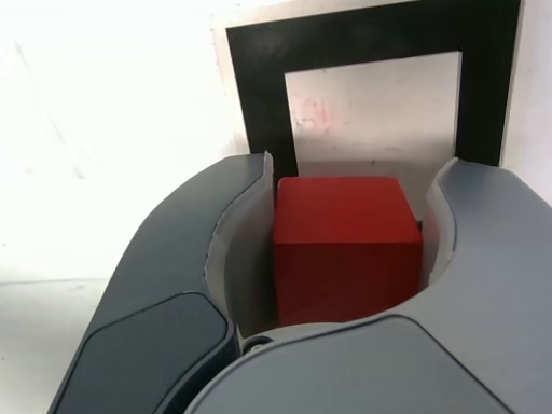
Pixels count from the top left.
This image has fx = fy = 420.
Report the depth value at the surface at (456,135). [centimeters] Answer in JSON. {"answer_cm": 16.0}
Determine whether the surface at (104,193) or the surface at (331,98) is closer to the camera. Answer in JSON. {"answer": "surface at (331,98)"}
For this image, determine the depth of the surface at (506,22). [centimeters] Answer in JSON. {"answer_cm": 13.7}
Guess how far the surface at (477,81) is from the lens. [centimeters] Answer in JSON. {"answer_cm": 14.9}
